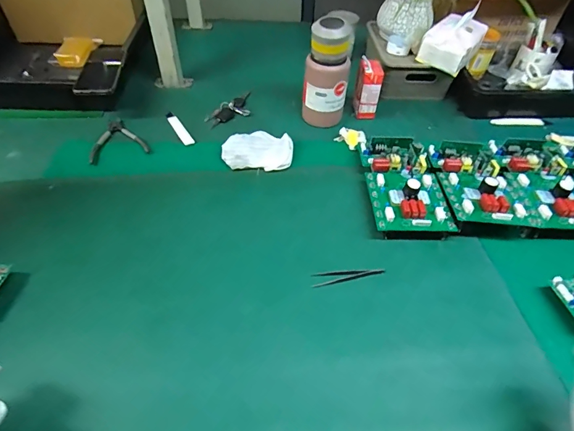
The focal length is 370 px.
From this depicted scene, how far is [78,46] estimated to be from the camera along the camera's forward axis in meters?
0.941

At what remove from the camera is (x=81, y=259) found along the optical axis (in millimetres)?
552

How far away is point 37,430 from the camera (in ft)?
1.298

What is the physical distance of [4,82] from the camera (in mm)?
712

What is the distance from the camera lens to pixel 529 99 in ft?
2.708

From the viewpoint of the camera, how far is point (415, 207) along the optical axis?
593 millimetres

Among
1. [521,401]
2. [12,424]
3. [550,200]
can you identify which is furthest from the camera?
[550,200]

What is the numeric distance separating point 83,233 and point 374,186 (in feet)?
1.567

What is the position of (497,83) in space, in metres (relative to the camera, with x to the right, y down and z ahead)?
(0.540, -0.339, 0.958)

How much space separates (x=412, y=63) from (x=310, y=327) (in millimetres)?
649

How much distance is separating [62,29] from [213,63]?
0.432 meters

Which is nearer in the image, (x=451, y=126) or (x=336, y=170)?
(x=336, y=170)

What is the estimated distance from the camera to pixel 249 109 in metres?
0.840

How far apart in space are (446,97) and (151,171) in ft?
2.261

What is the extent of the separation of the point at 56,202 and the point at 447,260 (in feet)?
2.090

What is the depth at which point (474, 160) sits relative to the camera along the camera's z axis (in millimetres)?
684

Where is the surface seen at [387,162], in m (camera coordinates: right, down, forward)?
(0.180, -0.094, 0.669)

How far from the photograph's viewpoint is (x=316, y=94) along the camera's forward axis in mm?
752

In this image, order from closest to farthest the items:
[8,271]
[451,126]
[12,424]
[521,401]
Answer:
1. [12,424]
2. [521,401]
3. [8,271]
4. [451,126]

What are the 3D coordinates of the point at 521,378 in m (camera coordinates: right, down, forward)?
(0.293, 0.204, 0.467)

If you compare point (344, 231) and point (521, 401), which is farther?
point (344, 231)

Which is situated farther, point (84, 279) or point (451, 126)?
point (451, 126)

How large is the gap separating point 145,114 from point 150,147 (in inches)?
4.86
